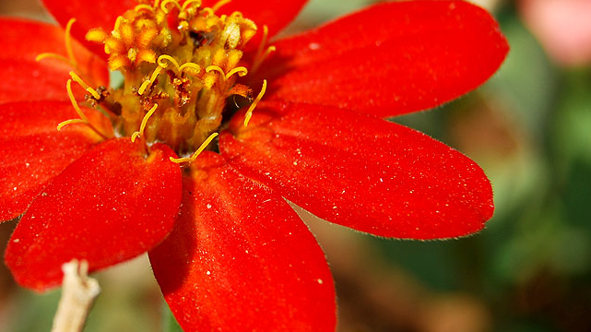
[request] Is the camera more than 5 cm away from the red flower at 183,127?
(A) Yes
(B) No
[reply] (A)
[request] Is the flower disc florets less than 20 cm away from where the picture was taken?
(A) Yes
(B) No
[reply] (A)
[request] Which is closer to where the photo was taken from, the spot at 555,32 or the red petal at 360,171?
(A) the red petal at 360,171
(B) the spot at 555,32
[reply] (A)
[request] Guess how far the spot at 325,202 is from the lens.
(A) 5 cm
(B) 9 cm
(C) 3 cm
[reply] (B)
